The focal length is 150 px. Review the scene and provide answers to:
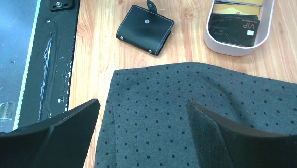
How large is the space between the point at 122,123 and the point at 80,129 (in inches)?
6.94

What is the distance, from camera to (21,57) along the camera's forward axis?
15.15 inches

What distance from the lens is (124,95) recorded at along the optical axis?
1.002 ft

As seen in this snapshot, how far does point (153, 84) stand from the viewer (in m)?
0.303

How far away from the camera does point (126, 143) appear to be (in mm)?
258

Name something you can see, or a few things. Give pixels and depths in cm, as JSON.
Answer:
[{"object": "credit cards", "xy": [233, 26], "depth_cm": 29.1}, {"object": "pink tray", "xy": [238, 51], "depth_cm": 26.6}]

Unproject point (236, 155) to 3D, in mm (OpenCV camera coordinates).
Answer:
(39, 31, 65)

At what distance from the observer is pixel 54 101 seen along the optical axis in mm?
339

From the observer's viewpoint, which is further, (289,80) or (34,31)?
(34,31)

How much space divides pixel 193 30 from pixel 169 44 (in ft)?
0.197

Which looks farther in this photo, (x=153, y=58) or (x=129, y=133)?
(x=153, y=58)

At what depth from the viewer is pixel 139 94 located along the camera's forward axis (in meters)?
0.295

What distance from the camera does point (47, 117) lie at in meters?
0.332

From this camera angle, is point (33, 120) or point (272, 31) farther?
point (33, 120)

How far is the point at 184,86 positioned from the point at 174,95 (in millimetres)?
30

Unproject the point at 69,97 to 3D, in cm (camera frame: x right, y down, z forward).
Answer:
(-17.3, 3.2, 33.5)

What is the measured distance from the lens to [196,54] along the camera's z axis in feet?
1.007

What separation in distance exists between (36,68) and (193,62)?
371 mm
